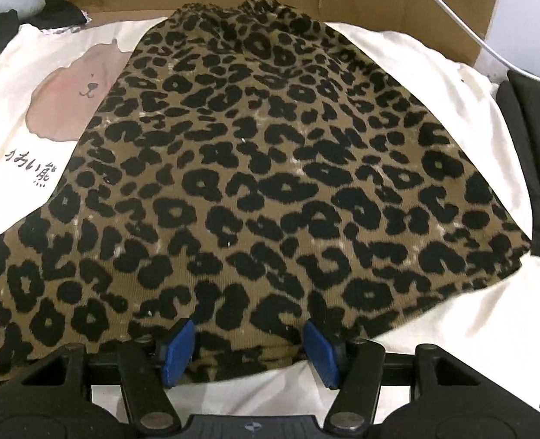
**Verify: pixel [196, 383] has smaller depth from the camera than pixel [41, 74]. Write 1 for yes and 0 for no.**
1

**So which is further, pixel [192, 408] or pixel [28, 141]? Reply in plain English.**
Pixel [28, 141].

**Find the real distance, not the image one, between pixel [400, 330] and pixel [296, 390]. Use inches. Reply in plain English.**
Roughly 2.5 in in a straight line.

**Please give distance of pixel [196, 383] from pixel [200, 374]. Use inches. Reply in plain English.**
I get 0.2 in.

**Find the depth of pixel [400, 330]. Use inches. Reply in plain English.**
6.0 in, roughly.

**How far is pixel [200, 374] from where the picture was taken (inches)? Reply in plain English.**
Approximately 5.6 in.

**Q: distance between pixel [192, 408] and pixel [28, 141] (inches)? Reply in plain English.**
They're about 12.2 in apart.

